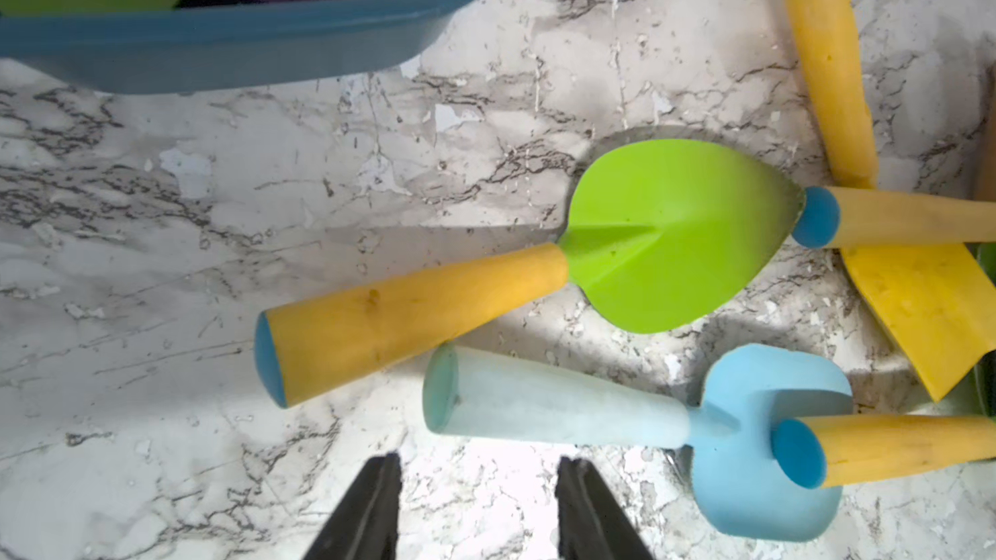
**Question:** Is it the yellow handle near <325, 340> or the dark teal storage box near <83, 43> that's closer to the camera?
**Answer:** The dark teal storage box.

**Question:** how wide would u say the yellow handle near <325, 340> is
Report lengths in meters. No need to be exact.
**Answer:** 0.02 m.

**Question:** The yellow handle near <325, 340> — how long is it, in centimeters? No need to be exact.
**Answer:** 10 cm.

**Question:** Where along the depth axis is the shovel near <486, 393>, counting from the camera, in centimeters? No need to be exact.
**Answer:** 14 cm.

